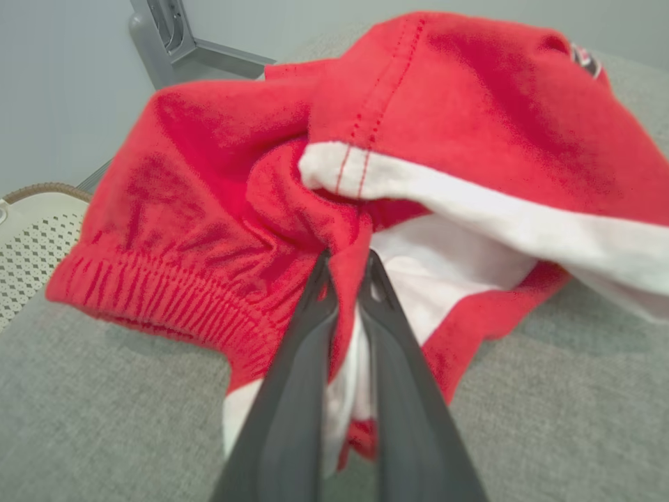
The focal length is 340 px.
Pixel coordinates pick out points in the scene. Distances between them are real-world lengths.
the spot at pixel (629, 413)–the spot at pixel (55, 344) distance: 19.0 centimetres
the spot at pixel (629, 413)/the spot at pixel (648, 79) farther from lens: the spot at pixel (648, 79)
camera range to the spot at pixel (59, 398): 11.0 centimetres
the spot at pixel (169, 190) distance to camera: 10.4 centimetres
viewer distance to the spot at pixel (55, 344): 12.2 centimetres
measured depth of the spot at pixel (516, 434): 9.6 centimetres
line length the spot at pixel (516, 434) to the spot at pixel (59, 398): 14.2 centimetres
